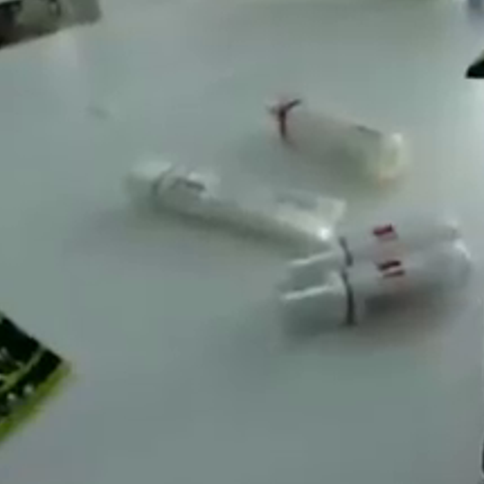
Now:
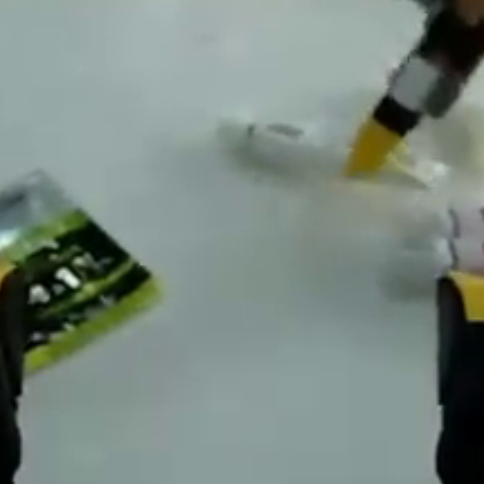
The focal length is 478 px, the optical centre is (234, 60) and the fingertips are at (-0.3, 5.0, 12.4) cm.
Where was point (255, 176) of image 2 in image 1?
[164, 235]
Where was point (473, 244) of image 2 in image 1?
[367, 269]
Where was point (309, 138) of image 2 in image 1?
[211, 188]
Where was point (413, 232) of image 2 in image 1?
[309, 267]
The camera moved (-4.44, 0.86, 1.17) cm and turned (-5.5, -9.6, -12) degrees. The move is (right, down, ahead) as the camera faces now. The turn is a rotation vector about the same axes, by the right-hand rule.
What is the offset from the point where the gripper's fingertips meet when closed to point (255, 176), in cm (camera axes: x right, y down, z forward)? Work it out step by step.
In image 1: (164, 235)
Lens distortion: too large to triangulate
Estimated depth ≈ 36.4 cm
Right of the camera ≈ 1.6 cm
Down from the camera ≈ 9.1 cm
From the fingertips = (right, down, depth) − fingertips = (1.6, 9.1, 36.4) − (-0.3, 5.0, 12.4) = (1.9, 4.1, 24.0) cm
Would the fingertips close on that exact spot? no
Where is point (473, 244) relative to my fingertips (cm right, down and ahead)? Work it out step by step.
In image 1: (367, 269)
Lens distortion: too large to triangulate
Estimated depth ≈ 24.9 cm
Right of the camera ≈ 14.5 cm
Down from the camera ≈ 11.2 cm
From the fingertips = (right, down, depth) − fingertips = (14.5, 11.2, 24.9) − (-0.3, 5.0, 12.4) = (14.8, 6.2, 12.5) cm
Would the fingertips close on that exact spot? no
